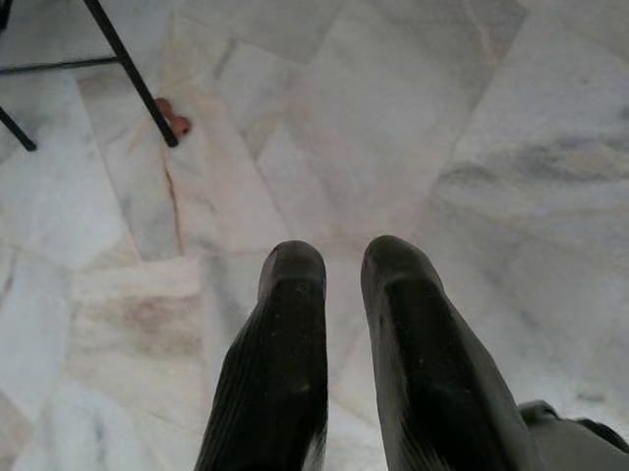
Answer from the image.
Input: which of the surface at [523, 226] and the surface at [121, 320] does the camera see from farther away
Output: Comparing the surface at [121, 320] and the surface at [523, 226], the more distant object is the surface at [121, 320].
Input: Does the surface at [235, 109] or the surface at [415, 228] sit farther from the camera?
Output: Of the surface at [235, 109] and the surface at [415, 228], the one sitting further away is the surface at [235, 109].
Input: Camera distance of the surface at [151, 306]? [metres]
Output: In this image, the depth of the surface at [151, 306] is roughly 0.785 metres.
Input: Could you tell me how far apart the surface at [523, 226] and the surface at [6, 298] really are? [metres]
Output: Going straight from the surface at [523, 226] to the surface at [6, 298] covers 1.084 metres.
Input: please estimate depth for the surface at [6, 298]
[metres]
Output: The distance between the lens and the surface at [6, 298] is 0.907 metres.
